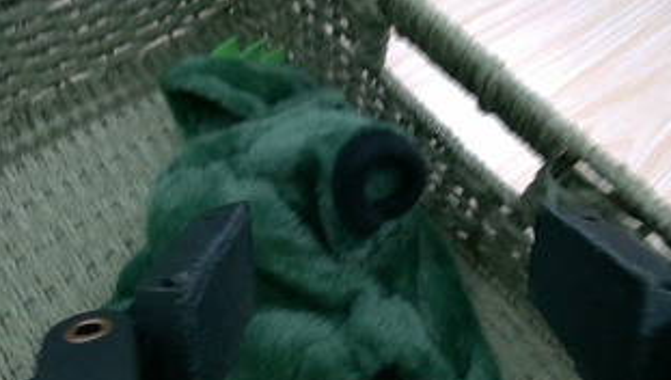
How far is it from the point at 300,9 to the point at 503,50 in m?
0.15

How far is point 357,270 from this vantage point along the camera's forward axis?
17.8 cm

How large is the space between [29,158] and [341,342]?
0.708ft

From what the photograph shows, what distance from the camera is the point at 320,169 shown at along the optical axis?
15.5 centimetres

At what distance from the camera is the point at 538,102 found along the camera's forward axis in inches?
5.75

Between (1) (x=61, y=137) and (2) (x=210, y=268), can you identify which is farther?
(1) (x=61, y=137)

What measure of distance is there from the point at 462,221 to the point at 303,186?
0.308 ft

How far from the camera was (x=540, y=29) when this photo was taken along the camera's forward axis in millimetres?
325

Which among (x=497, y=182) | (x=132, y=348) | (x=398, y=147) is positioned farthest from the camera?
(x=497, y=182)

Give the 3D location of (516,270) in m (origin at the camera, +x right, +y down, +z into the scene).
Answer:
(0.082, 0.036, 0.207)

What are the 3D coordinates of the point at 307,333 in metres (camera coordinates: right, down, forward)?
(-0.010, 0.051, 0.165)

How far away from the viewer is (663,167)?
0.886ft

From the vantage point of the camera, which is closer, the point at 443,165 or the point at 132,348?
the point at 132,348

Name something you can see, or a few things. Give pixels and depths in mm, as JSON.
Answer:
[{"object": "green plush toy", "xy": [326, 270], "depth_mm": 170}]

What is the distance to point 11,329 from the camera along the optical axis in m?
0.22

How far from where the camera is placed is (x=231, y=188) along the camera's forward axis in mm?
173

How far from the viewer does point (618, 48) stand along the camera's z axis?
31.7 centimetres

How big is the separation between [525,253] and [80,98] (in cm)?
26.6
